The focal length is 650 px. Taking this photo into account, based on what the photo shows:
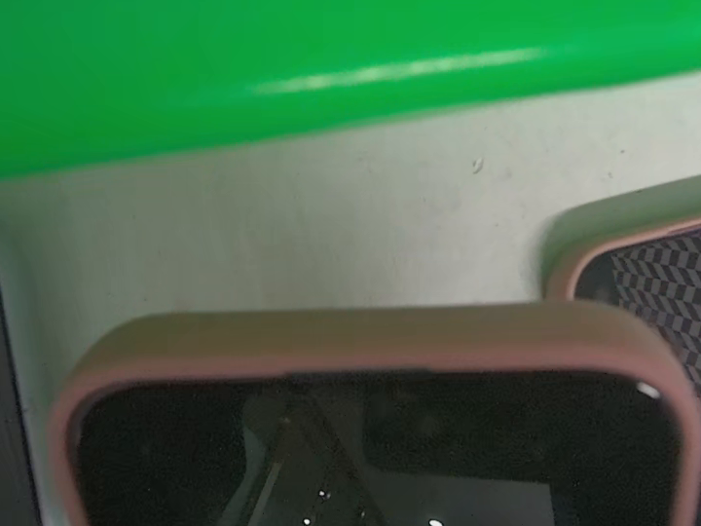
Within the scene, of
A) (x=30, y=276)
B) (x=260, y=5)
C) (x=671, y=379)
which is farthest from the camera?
(x=30, y=276)

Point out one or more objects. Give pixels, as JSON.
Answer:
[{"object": "pink-cased phone", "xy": [368, 487]}]

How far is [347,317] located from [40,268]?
8.8 cm

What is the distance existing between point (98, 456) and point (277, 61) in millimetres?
47

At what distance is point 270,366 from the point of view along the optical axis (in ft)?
0.23

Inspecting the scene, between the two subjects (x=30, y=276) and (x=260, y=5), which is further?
(x=30, y=276)

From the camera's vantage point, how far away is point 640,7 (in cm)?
5.5

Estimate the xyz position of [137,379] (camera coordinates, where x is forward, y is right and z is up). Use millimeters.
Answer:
(69, -22, -11)

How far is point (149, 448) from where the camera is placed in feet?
0.24

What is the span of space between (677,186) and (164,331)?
152mm

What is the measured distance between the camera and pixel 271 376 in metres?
0.07

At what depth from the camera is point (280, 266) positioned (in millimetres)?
150

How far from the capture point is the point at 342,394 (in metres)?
0.07

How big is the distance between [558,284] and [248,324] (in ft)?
0.37

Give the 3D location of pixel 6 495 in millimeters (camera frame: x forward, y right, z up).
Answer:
(134, -69, -43)

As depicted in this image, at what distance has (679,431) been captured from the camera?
0.07 m

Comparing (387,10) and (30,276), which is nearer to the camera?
(387,10)

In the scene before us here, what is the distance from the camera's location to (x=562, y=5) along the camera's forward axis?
54 millimetres
